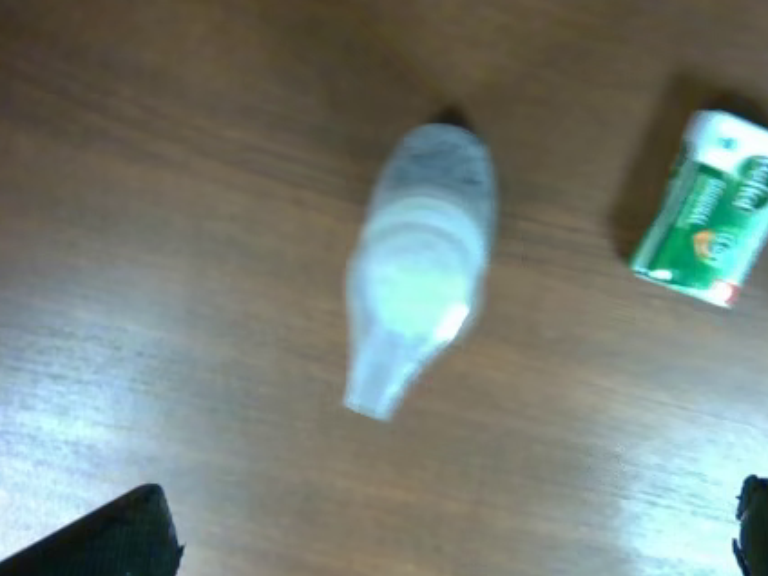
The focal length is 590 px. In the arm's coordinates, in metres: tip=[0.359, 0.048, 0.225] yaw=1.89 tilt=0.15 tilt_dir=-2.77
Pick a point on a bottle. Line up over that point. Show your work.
Bottle: at (419, 259)
Where the gripper would land: (466, 237)
Error right in the image ≈ -0.012 m
Error up in the image ≈ 0.024 m, ignoring height (the point only appears below the landing spot because of the viewpoint)
Image right, in the arm's axes = (cos(yaw), sin(yaw)) = (cos(1.89), sin(1.89)) = (-0.314, 0.949)
Image up, in the arm's axes = (-sin(yaw), cos(yaw)) = (-0.949, -0.314)
Move = error right × image right + error up × image up = -0.012 × (-0.314, 0.949) + 0.024 × (-0.949, -0.314) = (-0.019, -0.019) m
Goal = tip + move = (0.359, 0.048) + (-0.019, -0.019) = (0.340, 0.029) m
Length of the move = √((-0.019)² + (-0.019)²) = 0.027 m
Lined up already (within 0.02 m)? 0.027 ≥ 0.02, so no
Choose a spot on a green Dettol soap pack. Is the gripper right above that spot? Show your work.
Green Dettol soap pack: at (741, 165)
Where the gripper would land: (466, 237)
Error right in the image ≈ 0.132 m
Error up in the image ≈ 0.043 m
Image right, in the arm's axes = (cos(yaw), sin(yaw)) = (cos(1.89), sin(1.89)) = (-0.314, 0.949)
Image up, in the arm's axes = (-sin(yaw), cos(yaw)) = (-0.949, -0.314)
Move = error right × image right + error up × image up = 0.132 × (-0.314, 0.949) + 0.043 × (-0.949, -0.314) = (-0.082, 0.112) m
Goal = tip + move = (0.359, 0.048) + (-0.082, 0.112) = (0.277, 0.160) m
Length of the move = √((-0.082)² + 0.112²) = 0.139 m
Lined up (within 0.02 m)? 0.139 ≥ 0.02, so no
